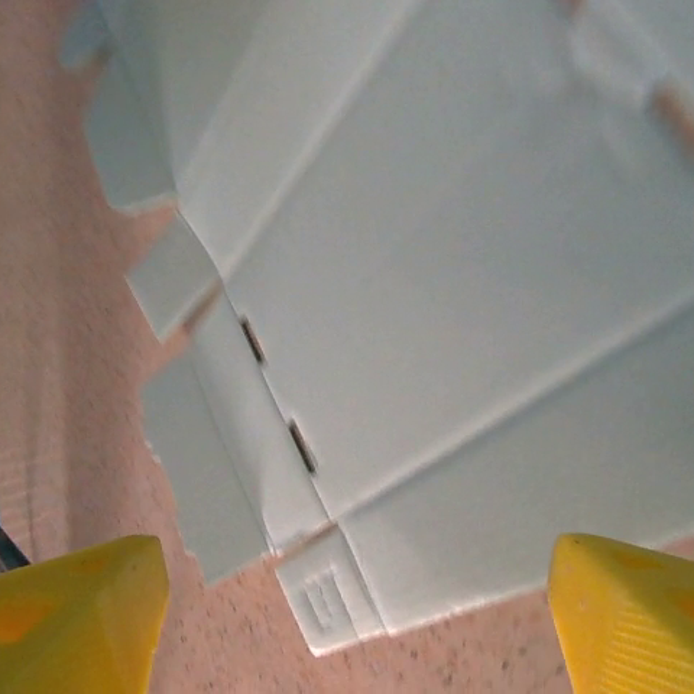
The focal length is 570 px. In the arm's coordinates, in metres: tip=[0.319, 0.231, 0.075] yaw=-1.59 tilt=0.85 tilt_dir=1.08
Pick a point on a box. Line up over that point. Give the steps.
Box: at (479, 237)
Where the gripper would land: (541, 472)
Error right in the picture ≈ -0.017 m
Error up in the picture ≈ 0.057 m
Picture right, in the arm's axes = (cos(yaw), sin(yaw)) = (cos(-1.59), sin(-1.59)) = (-0.019, -1.000)
Picture up, in the arm's axes = (-sin(yaw), cos(yaw)) = (1.000, -0.019)
Move = error right × picture right + error up × picture up = -0.017 × (-0.019, -1.000) + 0.057 × (1.000, -0.019) = (0.057, 0.016) m
Target = tip + move = (0.319, 0.231) + (0.057, 0.016) = (0.376, 0.247) m
Distance to move = √(0.057² + 0.016²) = 0.059 m
Lined up before moving (within 0.02 m)? 0.059 ≥ 0.02, so no
